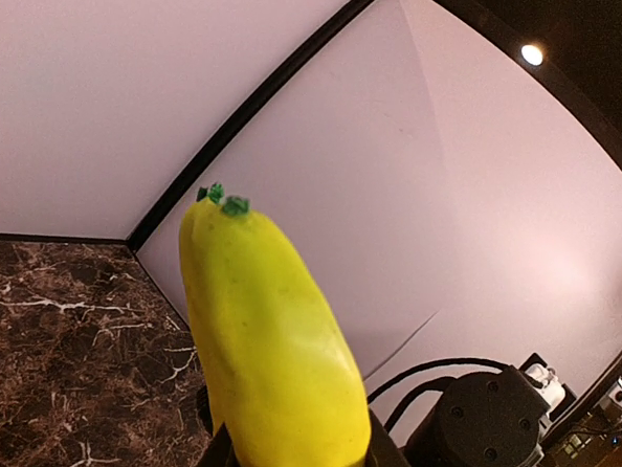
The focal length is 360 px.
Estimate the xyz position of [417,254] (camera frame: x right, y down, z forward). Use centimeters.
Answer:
(21.4, 4.3, 70.1)

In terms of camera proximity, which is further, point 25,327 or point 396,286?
point 396,286

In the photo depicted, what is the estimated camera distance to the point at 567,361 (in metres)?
0.610

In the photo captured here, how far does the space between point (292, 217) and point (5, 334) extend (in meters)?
0.581

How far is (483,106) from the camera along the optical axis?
684 millimetres

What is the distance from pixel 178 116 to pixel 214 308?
676mm

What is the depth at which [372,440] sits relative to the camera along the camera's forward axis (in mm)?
70

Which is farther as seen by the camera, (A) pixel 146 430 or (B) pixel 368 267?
(B) pixel 368 267

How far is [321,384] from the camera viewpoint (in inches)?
2.55

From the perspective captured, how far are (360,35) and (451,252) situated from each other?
0.533 metres

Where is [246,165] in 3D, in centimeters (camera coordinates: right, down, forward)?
(-14.5, -15.3, 79.4)

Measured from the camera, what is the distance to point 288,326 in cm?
6.8

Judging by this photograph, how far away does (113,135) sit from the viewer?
0.548 metres

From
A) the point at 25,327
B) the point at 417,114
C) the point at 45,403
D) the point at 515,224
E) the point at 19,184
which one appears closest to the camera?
the point at 45,403

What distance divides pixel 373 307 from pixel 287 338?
67.3 cm

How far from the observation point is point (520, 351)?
2.094 feet

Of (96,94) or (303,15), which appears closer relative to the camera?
(96,94)

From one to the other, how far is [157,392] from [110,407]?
0.345 feet

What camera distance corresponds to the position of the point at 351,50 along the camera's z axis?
0.755 m

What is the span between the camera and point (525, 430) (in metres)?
0.134

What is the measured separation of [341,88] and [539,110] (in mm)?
453

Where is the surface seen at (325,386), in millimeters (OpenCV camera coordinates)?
(3, 29, 65)

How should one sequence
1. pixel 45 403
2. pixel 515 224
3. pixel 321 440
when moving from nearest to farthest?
pixel 321 440, pixel 45 403, pixel 515 224
